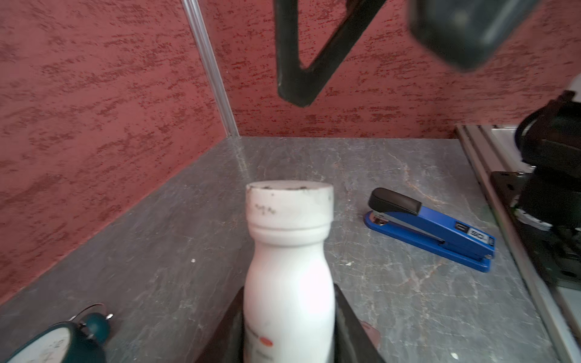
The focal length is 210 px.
With x counting up from the image's left edge, would assigning the blue stapler's x to the white bottle near (289, 292) by mistake give an x that is too large or too small? Answer: too large
If something moved straight from the lens to each object at the same pace, which trip, to the white bottle near (289, 292) or the blue stapler, would be slower? Answer: the blue stapler
In a mirror-image copy of the picture, is the blue stapler farther left than the white bottle near (289, 292)? Answer: yes
Would the white bottle near (289, 292) need a longer hook than the blue stapler to pull it in to the camera? Answer: no
